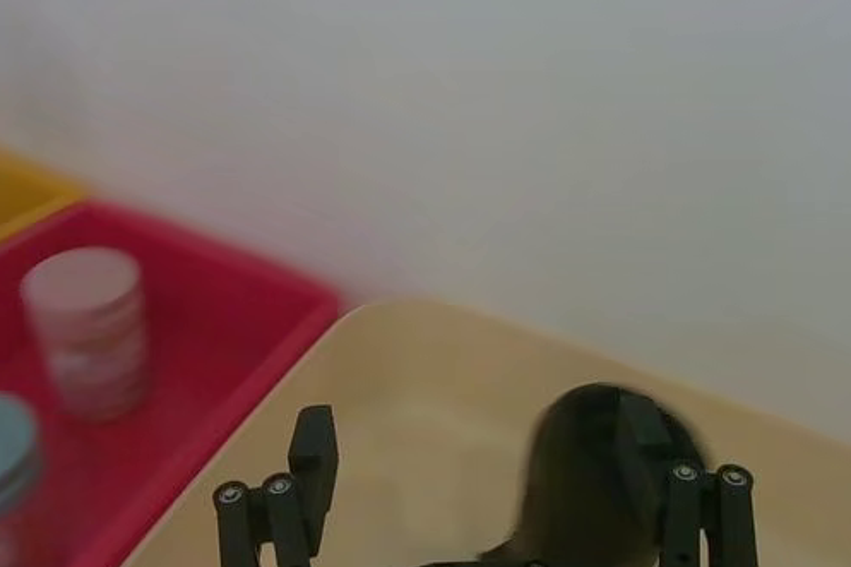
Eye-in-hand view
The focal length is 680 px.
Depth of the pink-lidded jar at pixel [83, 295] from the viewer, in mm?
303
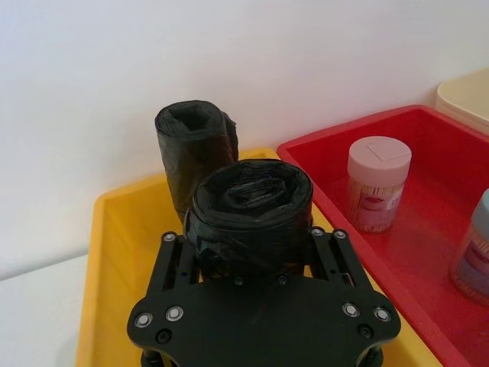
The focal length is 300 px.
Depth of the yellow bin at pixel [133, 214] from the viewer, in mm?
311
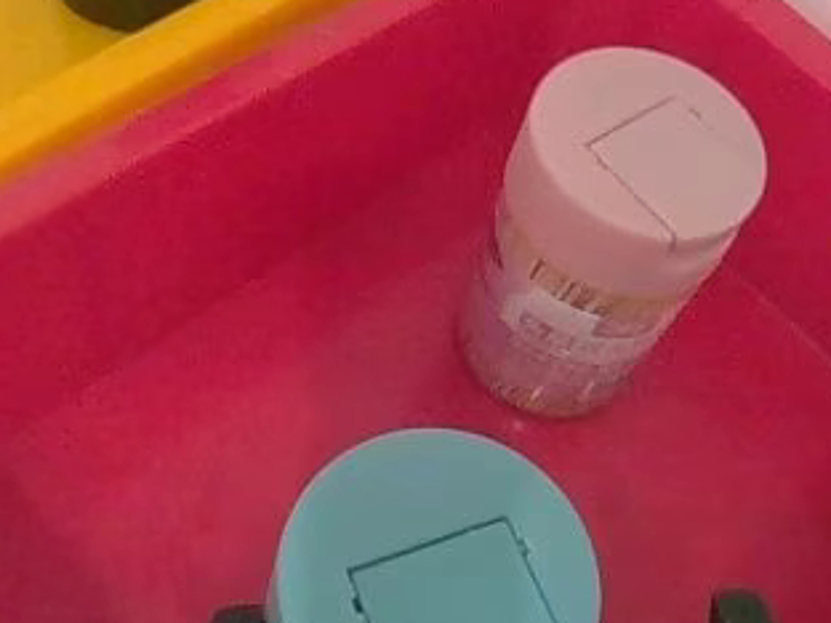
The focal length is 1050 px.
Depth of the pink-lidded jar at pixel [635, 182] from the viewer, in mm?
196
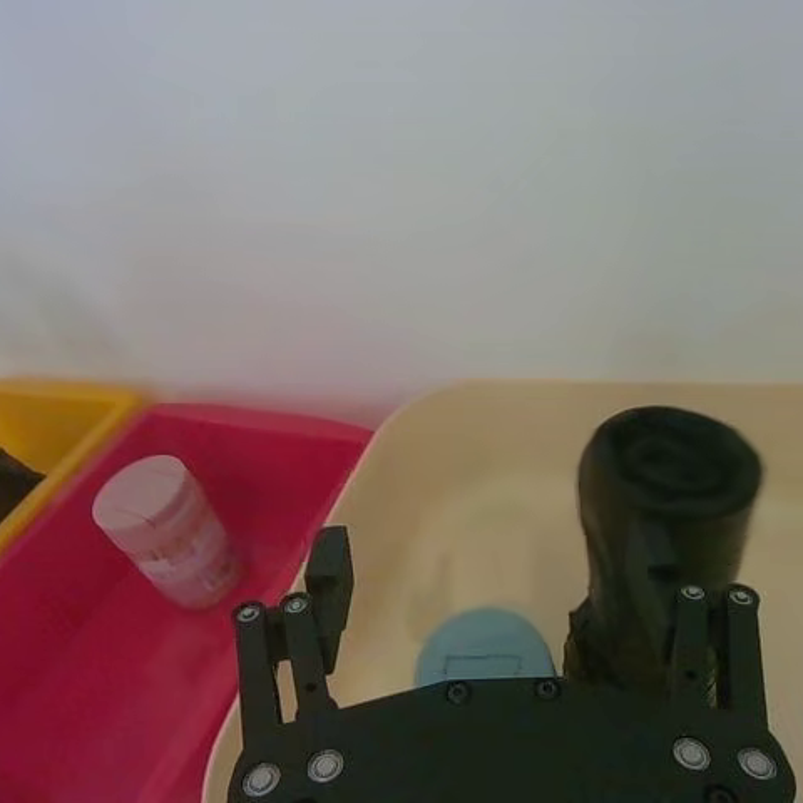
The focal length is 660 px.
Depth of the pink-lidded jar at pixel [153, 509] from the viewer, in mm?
321
